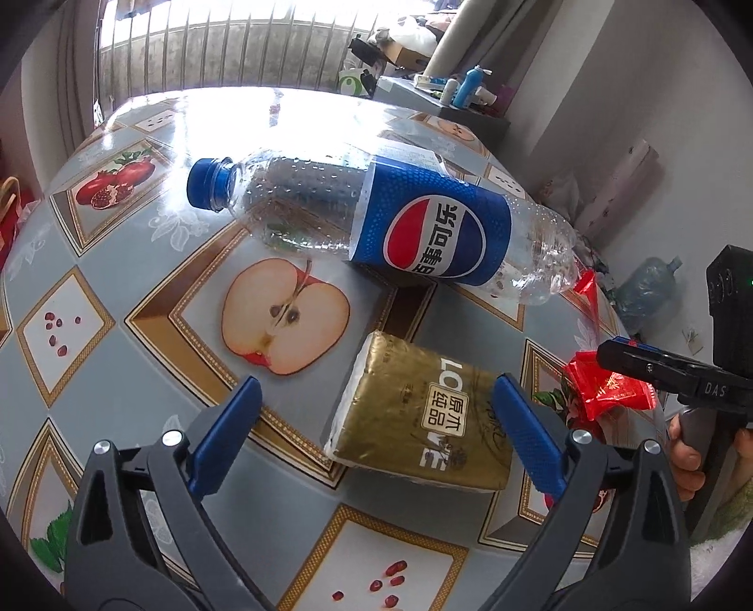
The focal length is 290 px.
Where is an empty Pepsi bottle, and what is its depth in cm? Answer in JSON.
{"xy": [377, 226], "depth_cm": 13.1}
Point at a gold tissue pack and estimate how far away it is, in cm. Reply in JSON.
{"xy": [424, 419], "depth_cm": 10.0}
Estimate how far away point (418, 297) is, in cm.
17.4
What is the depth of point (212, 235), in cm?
15.7
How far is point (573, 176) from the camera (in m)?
1.253
